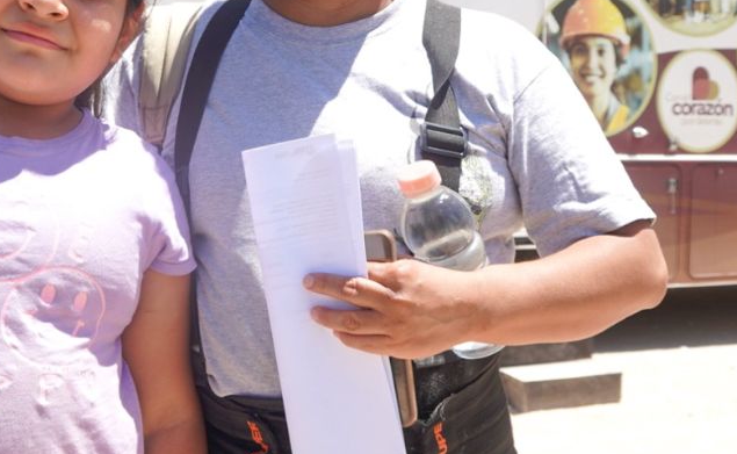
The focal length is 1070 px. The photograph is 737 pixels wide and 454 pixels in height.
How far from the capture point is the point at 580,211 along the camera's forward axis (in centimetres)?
143

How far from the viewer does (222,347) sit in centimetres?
149

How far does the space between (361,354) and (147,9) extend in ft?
2.20

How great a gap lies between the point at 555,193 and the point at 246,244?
0.42m

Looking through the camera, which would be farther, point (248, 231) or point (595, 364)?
point (595, 364)

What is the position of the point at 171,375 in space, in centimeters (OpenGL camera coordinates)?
(-27, -21, -148)

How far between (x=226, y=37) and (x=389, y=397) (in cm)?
58

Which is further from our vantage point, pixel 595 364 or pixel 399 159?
pixel 595 364

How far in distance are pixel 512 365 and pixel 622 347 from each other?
155 centimetres

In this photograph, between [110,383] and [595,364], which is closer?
[110,383]

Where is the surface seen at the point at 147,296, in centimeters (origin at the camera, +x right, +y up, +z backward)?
(-30, -9, -145)

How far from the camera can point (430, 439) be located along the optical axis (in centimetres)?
146

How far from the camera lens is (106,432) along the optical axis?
4.55 feet

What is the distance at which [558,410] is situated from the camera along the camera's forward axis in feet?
19.0

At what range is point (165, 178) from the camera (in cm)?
149

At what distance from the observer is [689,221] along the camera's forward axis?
22.4 ft

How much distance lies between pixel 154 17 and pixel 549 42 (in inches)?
193

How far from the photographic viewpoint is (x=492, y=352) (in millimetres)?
1567

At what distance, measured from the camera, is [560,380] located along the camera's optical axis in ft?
19.0

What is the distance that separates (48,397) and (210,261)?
296 millimetres

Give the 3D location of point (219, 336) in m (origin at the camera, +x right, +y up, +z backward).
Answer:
(-0.21, -0.15, -1.49)
